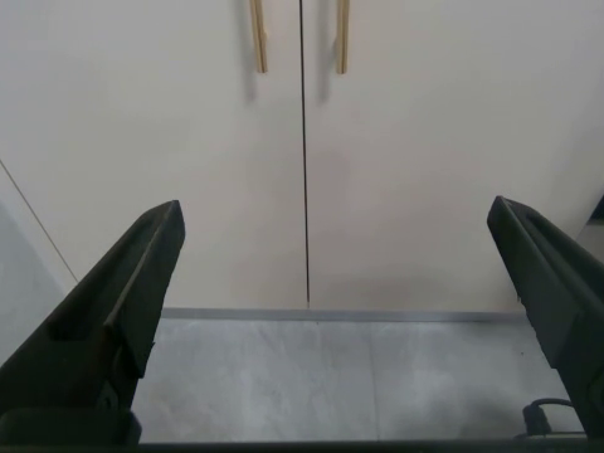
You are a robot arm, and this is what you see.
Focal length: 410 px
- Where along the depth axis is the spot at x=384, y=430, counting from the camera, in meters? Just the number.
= 0.685
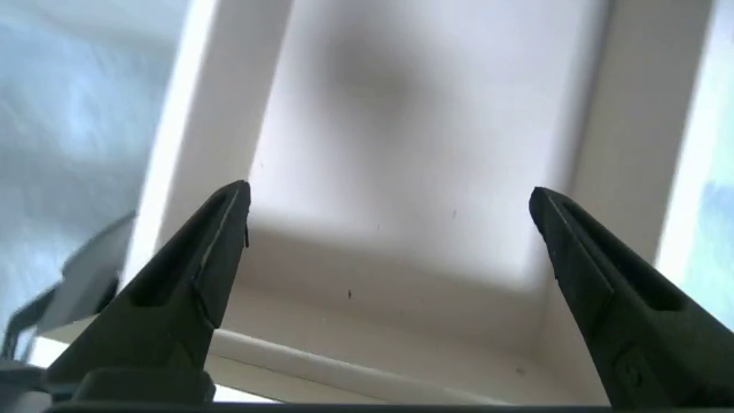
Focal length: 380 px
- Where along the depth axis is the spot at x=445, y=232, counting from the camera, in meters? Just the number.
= 0.401
